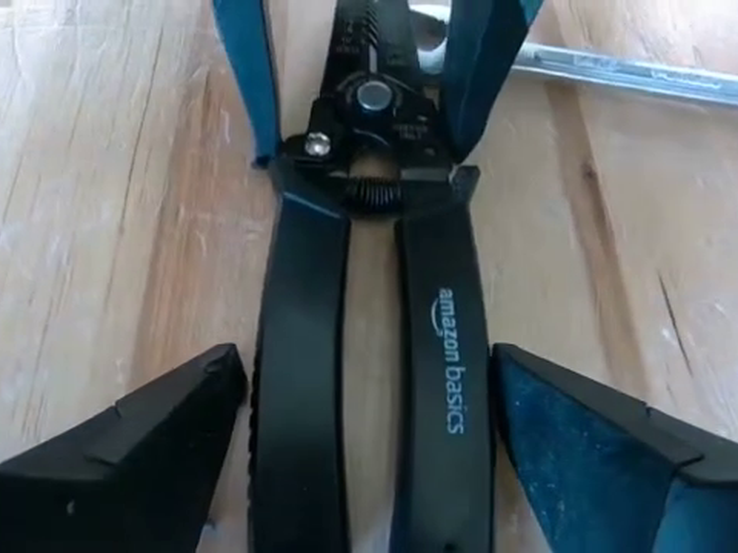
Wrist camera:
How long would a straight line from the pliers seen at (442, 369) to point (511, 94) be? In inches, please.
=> 3.5
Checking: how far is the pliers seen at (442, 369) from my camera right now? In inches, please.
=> 3.9
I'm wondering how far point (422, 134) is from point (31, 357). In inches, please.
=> 4.1
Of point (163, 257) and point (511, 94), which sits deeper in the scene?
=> point (511, 94)
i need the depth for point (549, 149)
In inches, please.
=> 5.4
